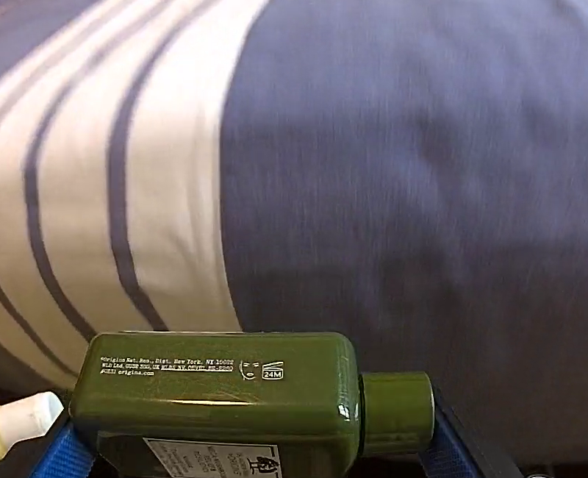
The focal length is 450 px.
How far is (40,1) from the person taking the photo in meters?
0.537

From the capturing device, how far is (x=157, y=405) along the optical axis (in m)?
0.094

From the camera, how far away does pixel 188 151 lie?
0.581 ft

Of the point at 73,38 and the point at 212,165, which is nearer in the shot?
the point at 212,165

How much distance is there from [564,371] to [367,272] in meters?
0.101

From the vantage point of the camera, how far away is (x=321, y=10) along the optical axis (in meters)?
0.225

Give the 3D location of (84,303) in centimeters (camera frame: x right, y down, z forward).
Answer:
(-10.5, 3.1, 21.0)

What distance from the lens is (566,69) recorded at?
0.166 m

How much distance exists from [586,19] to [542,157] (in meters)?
0.132

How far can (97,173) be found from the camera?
185 millimetres

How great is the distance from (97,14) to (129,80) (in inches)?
8.68

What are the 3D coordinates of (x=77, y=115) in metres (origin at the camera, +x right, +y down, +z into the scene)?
(-0.106, -0.064, 0.201)

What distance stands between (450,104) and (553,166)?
0.046m

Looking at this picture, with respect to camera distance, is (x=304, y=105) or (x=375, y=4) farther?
(x=375, y=4)

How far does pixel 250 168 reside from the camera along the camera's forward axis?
0.172 metres

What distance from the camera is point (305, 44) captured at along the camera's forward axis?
197 millimetres

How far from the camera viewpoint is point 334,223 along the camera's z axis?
0.167 m

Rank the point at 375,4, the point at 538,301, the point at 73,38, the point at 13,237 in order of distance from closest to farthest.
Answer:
the point at 538,301, the point at 13,237, the point at 375,4, the point at 73,38

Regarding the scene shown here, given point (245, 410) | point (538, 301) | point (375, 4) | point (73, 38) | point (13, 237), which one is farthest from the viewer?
point (73, 38)

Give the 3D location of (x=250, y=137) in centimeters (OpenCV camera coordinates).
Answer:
(-1.7, -3.9, 17.3)

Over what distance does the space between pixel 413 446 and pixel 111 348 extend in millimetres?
78

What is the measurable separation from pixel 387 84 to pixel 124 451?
0.158m

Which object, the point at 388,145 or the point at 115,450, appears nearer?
the point at 115,450
